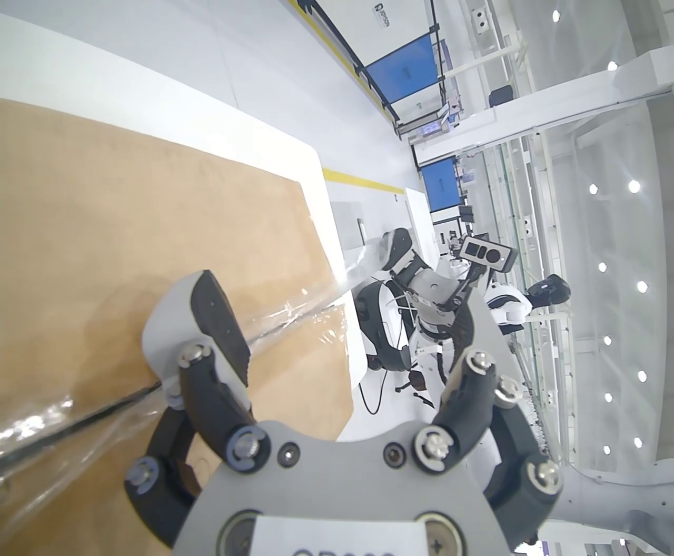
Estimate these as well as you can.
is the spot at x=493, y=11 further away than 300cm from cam yes
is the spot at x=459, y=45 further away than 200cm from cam yes
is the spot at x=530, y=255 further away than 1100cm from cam no
